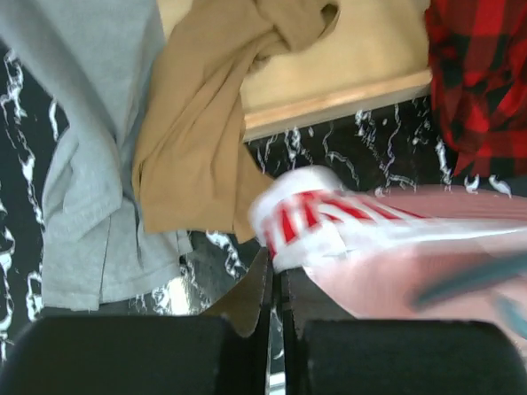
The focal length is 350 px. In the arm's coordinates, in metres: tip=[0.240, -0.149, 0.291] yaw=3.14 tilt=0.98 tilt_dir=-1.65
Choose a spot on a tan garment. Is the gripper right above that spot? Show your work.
Tan garment: pixel (198, 180)
Spot straight below the gripper: (255, 252)
Offset right in the picture ≈ -0.063 m
Offset up in the picture ≈ 0.075 m
Picture right, in the arm's axes = (cos(yaw), sin(yaw)) = (cos(3.14), sin(3.14)) = (-1.000, 0.002)
Picture up, in the arm's axes = (-sin(yaw), cos(yaw)) = (-0.002, -1.000)
Move = offset right × picture right + offset up × picture up = -0.063 × (-1.000, 0.002) + 0.075 × (-0.002, -1.000) = (0.063, -0.075) m
Target = tip + move = (0.240, -0.149) + (0.063, -0.075) = (0.303, -0.224) m
Length of the move = √(0.063² + (-0.075)²) = 0.098 m
Lined up (within 0.02 m)? 0.098 ≥ 0.02, so no
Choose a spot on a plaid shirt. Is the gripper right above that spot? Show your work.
Plaid shirt: pixel (499, 47)
Spot straight below the gripper: (255, 252)
Offset right in the picture ≈ 0.278 m
Offset up in the picture ≈ 0.243 m
Picture right, in the arm's axes = (cos(yaw), sin(yaw)) = (cos(3.14), sin(3.14)) = (-1.000, 0.002)
Picture up, in the arm's axes = (-sin(yaw), cos(yaw)) = (-0.002, -1.000)
Move = offset right × picture right + offset up × picture up = 0.278 × (-1.000, 0.002) + 0.243 × (-0.002, -1.000) = (-0.278, -0.242) m
Target = tip + move = (0.240, -0.149) + (-0.278, -0.242) = (-0.038, -0.391) m
Length of the move = √((-0.278)² + (-0.242)²) = 0.369 m
Lined up (within 0.02 m)? 0.369 ≥ 0.02, so no
